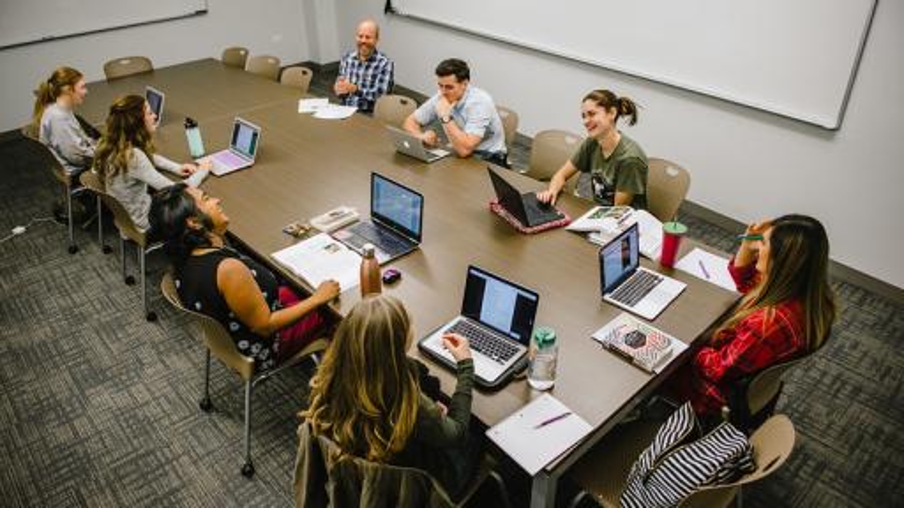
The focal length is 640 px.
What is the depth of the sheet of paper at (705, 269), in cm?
278.5
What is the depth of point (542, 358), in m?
2.13
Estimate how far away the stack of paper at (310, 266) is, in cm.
284.7
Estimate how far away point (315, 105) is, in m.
4.66
